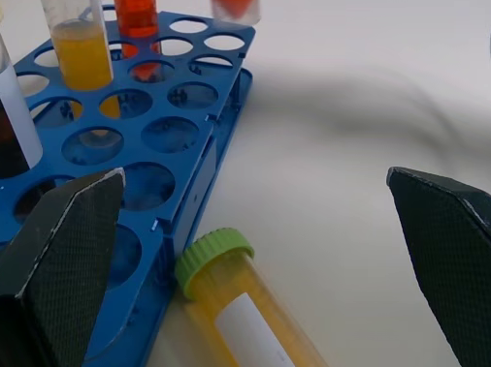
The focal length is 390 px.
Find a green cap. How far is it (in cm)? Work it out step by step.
Position in the image: (219, 242)
Endpoints: (177, 280), (242, 236)
Size in the image = √((242 - 177)² + (280 - 236)²) = 78 px
True size ≈ 3.2 cm
Depth = focal length · true size / size in the image = 390 · 3.2 / 78 = 16.0 cm
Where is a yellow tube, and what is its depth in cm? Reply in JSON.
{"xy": [263, 344], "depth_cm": 12.9}
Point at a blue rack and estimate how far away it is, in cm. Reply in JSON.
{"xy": [168, 138], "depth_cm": 19.8}
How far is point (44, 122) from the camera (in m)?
0.211
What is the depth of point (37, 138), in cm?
16.5
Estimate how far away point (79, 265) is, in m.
0.072
